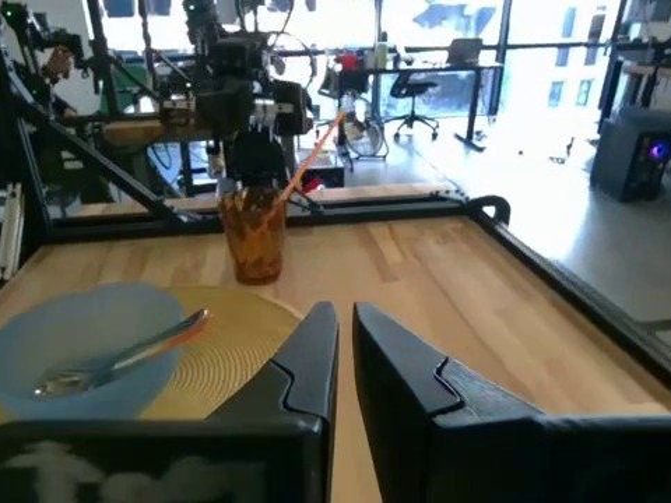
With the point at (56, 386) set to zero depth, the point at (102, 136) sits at 124 centimetres.
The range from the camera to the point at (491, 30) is 436 centimetres.
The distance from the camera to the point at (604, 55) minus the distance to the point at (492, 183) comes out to 67 centimetres.
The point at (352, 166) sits 394 centimetres from the camera.
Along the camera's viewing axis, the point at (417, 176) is 374 centimetres out.
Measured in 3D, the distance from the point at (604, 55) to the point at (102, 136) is 447 centimetres.
